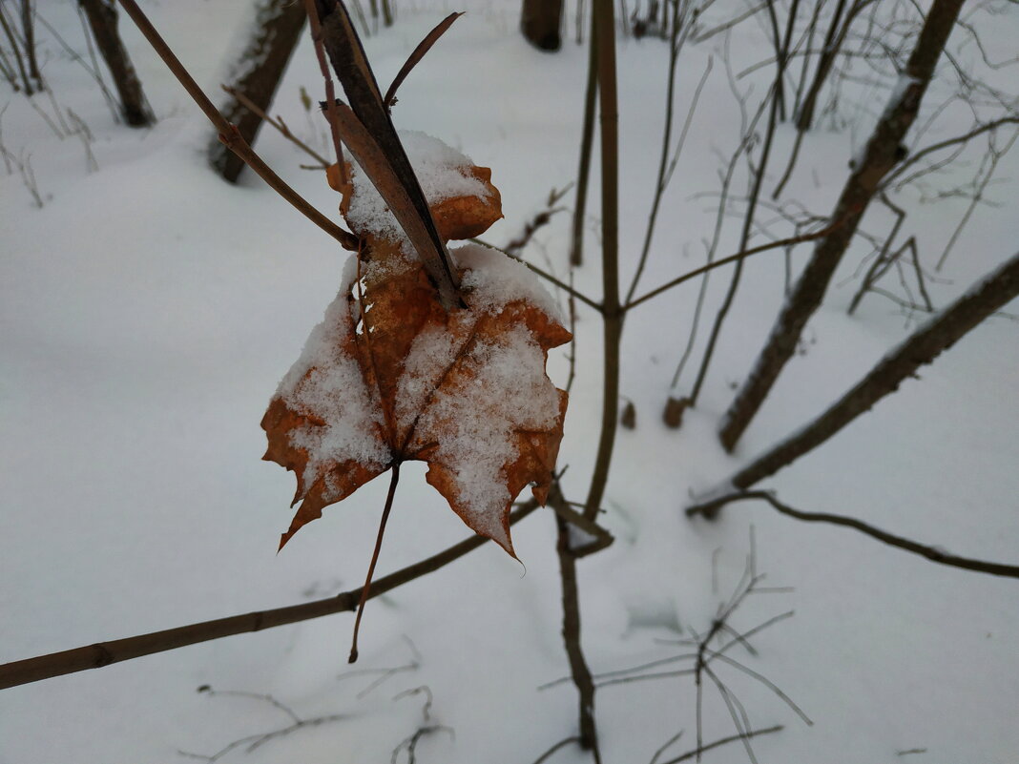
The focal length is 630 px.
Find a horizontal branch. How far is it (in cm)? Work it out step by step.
Location: (733, 258)
Opposite edges: (623, 308), (842, 222)
Apparent size = sqrt((842 - 623)**2 + (308 - 222)**2) = 235 px
Physical size ~ 12.0 cm
Distance from the camera = focal length * physical size / apparent size = 630 * 12.0 / 235 = 32.2 cm
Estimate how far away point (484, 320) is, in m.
0.19
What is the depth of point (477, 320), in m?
0.19
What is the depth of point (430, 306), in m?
0.19
